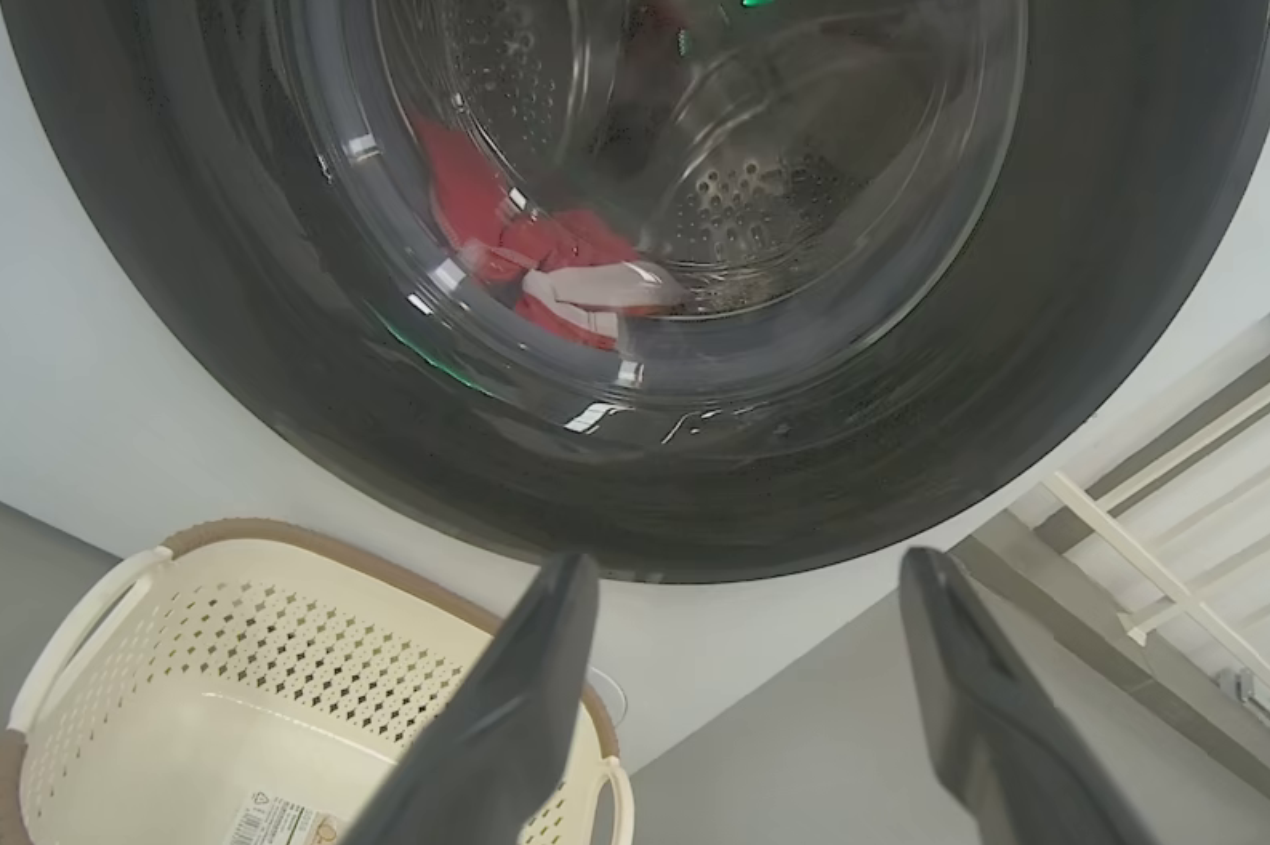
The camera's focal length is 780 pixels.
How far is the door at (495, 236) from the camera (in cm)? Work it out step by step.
Actual size: about 48.7 cm
Endpoints: (101, 236), (1221, 236)
Size in the image = 1221 - 101 = 1120 px
Depth = focal length * actual size / size in the image = 780 * 48.7 / 1120 = 33.9 cm
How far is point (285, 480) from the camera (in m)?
0.463
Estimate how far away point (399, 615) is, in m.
0.517
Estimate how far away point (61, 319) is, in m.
0.394
